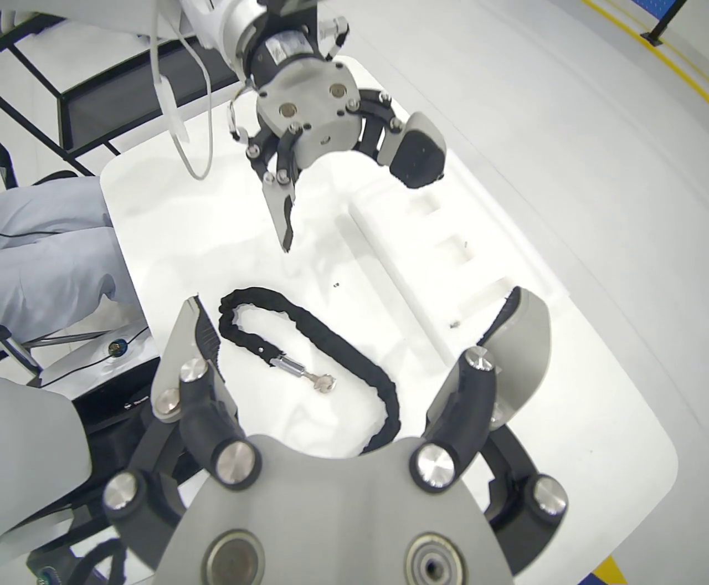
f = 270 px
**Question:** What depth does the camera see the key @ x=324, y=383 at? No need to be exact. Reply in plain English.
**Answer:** The key @ x=324, y=383 is at a depth of 15 inches.

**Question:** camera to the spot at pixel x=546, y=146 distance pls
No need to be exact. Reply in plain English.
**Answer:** The spot at pixel x=546, y=146 lies at roughly 49 inches from the camera.

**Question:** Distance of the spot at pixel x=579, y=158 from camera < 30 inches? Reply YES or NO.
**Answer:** NO

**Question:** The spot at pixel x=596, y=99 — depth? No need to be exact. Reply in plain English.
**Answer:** In this image, the depth of the spot at pixel x=596, y=99 is roughly 53 inches.

